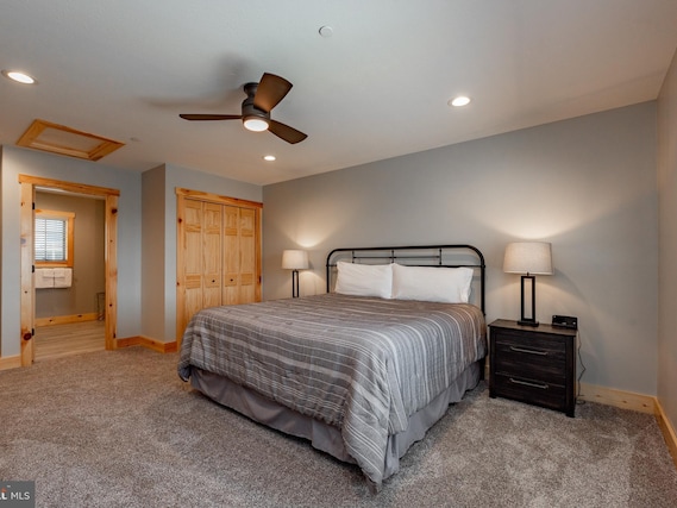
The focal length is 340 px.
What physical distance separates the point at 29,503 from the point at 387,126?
359 cm

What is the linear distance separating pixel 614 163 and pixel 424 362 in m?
2.41

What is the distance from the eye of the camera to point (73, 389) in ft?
10.1

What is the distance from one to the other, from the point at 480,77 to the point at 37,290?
770 centimetres

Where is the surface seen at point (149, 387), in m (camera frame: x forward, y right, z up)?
(3.16, -1.80, -1.27)

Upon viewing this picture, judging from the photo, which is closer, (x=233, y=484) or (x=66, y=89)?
(x=233, y=484)

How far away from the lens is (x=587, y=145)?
9.84 feet

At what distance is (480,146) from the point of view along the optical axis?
3.57 meters

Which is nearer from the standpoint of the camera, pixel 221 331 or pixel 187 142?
pixel 221 331

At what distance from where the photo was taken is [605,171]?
2916 millimetres

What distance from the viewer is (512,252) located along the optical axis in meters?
2.97

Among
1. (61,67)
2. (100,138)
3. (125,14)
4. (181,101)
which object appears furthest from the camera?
(100,138)

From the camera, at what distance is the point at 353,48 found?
6.76 feet

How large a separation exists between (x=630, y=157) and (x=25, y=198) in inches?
243

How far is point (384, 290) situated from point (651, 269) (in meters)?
2.28

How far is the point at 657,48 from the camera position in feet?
6.85

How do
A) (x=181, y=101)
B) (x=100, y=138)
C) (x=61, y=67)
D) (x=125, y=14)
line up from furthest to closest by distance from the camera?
(x=100, y=138) > (x=181, y=101) > (x=61, y=67) > (x=125, y=14)

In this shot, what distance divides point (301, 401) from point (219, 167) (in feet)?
12.0

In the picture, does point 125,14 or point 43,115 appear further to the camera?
point 43,115

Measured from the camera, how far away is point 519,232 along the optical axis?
11.0 feet

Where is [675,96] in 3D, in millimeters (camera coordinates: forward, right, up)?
(2168, 2142, 1000)

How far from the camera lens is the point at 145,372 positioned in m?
3.57

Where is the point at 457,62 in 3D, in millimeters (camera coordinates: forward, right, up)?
(2220, 783, 1262)
